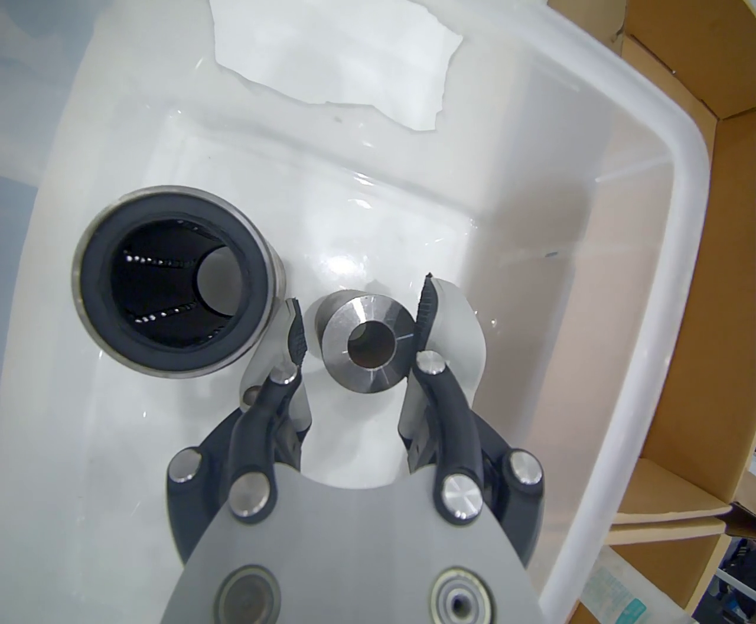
From the viewpoint of this photo, the small sleeve is 105 millimetres away.
A gripper closing on the bigger bearing needs an opening of about 51 millimetres.
From the viewpoint of this photo, the bigger bearing is 78 millimetres away.
As the crow flies, the bigger bearing at column 254, row 277 to the small sleeve at column 378, row 317 is 46 millimetres.
